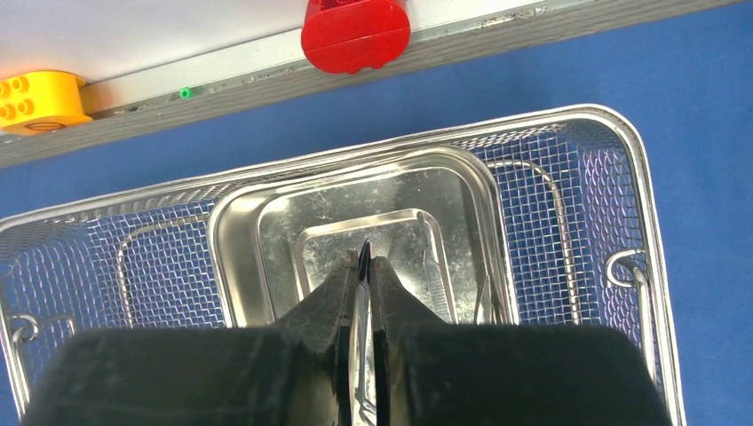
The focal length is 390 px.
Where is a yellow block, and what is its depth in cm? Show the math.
Location: (35, 99)
Endpoints: (34, 72), (48, 131)
Span in pixels = √((48 - 34)² + (131 - 72)²) = 61 px
True span ≈ 4.3 cm
Distance from the camera = focal length × true span / span in pixels = 390 × 4.3 / 61 = 27.5 cm
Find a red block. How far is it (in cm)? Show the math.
Location: (355, 30)
Endpoints: (301, 37), (410, 37)
Span in pixels = 410 - 301 = 109 px
True span ≈ 6.1 cm
Distance from the camera = focal length × true span / span in pixels = 390 × 6.1 / 109 = 21.8 cm
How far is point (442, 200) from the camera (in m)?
0.23
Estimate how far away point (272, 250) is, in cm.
25.6
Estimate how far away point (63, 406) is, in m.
0.03
